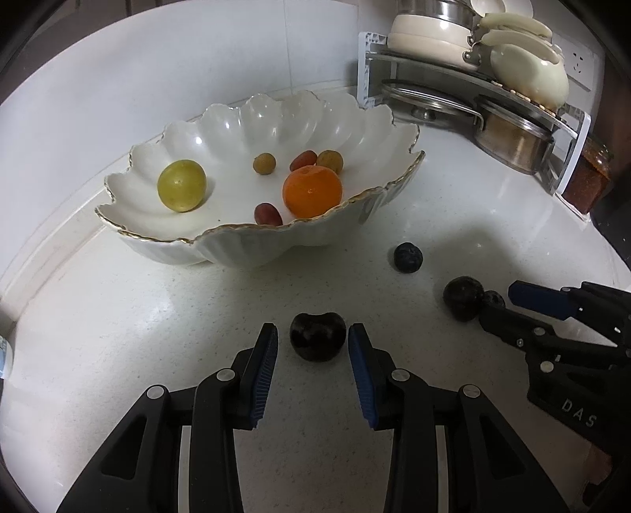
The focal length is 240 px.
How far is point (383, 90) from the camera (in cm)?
34.7
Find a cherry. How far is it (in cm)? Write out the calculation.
Position in the image: (318, 336)
Endpoints: (317, 314), (317, 362)
Apparent span = 362 − 314 = 48 px
Real span ≈ 2.5 cm
Depth = focal length × real span ÷ apparent span = 240 × 2.5 ÷ 48 = 12.5 cm
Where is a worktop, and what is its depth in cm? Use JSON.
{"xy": [118, 316], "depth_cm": 14.9}
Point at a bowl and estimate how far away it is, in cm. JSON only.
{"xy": [252, 241], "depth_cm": 10.6}
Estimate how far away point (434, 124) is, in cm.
37.6
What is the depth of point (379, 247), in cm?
18.1
